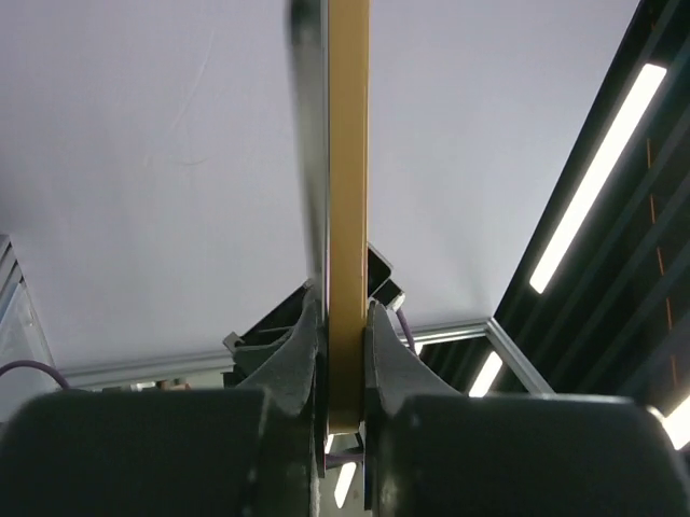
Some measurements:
Query: From the camera's point of view, is the point at (328,419) or the point at (588,50) farther away?
(A) the point at (328,419) (B) the point at (588,50)
Result: B
Query: Is the distance from the camera to the point at (514,23) greater than the distance to the point at (382,345)?
(A) No (B) Yes
Result: B
Query: Please determine whether the point at (594,313) is closer to the camera than the point at (297,249).
(A) Yes (B) No
Result: B
